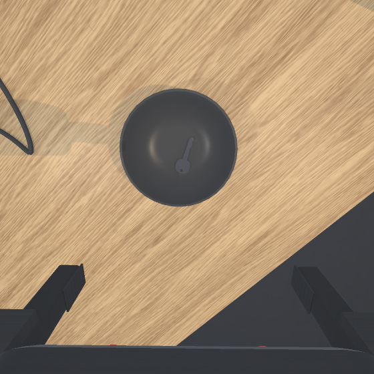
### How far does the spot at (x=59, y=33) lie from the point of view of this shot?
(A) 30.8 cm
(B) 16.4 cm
A

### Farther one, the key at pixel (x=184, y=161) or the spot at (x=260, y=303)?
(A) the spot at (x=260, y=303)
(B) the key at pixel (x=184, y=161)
A

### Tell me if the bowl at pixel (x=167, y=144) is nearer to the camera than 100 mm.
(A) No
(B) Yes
A

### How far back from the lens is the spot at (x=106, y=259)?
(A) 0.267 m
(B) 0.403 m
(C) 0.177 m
B

